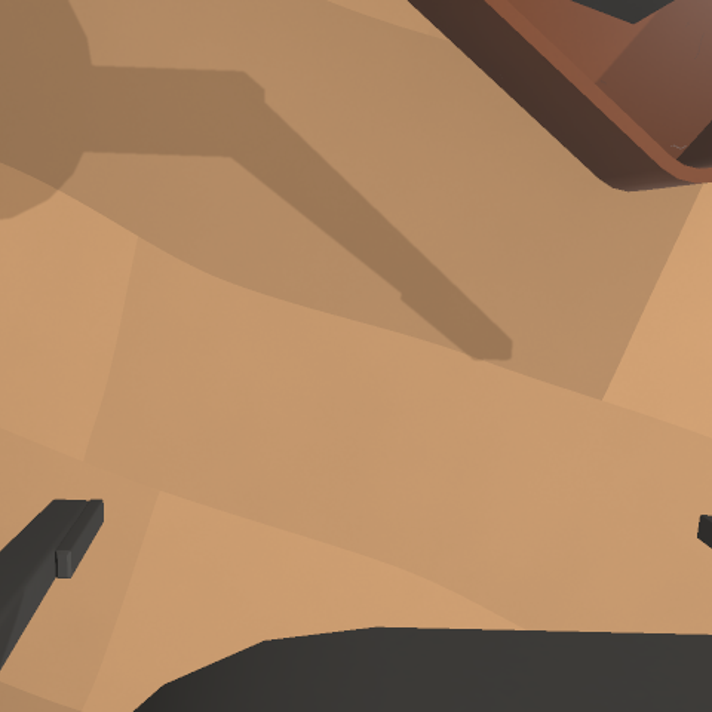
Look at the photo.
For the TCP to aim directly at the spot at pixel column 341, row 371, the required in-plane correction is 8 mm to the left and 19 mm up.
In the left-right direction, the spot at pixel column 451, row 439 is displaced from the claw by 18 mm to the right.
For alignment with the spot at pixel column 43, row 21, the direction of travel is left.
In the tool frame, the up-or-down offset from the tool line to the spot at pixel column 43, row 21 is 94 mm up.
